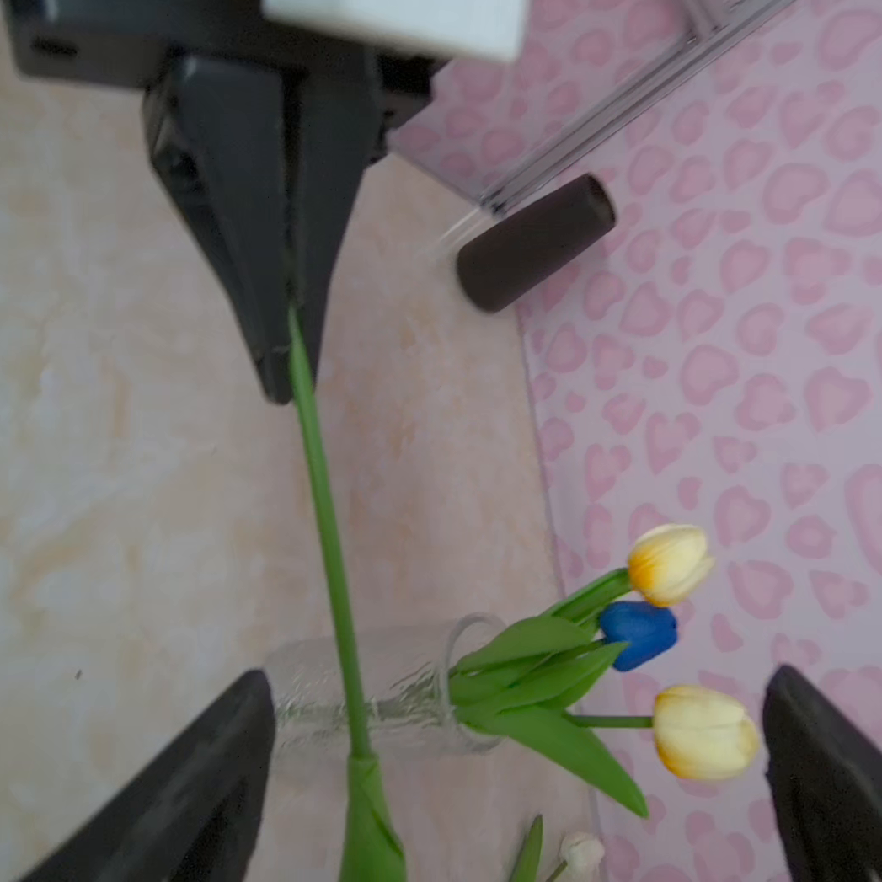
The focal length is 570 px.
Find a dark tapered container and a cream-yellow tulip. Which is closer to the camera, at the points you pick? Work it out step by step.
Dark tapered container: pixel (557, 227), depth ≈ 68.7 cm
Cream-yellow tulip: pixel (708, 740), depth ≈ 24.6 cm
Compare the depths: 24.6 < 68.7
Answer: cream-yellow tulip
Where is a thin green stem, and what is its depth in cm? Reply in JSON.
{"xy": [298, 350], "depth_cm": 14.9}
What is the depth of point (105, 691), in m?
0.345
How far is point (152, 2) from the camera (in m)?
0.113
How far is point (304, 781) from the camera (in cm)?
41.2
